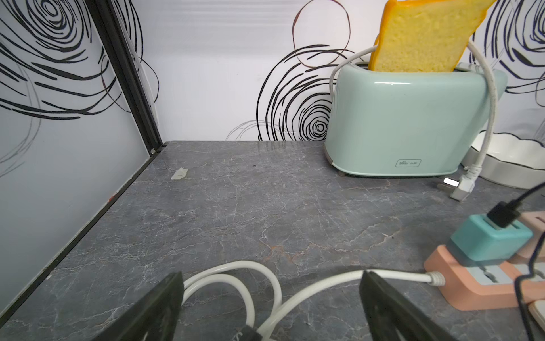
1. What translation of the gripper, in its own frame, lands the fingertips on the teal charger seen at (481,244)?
19.0 centimetres right, 4.3 centimetres down and 6.3 centimetres forward
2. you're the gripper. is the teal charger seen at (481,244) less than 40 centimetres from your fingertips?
yes
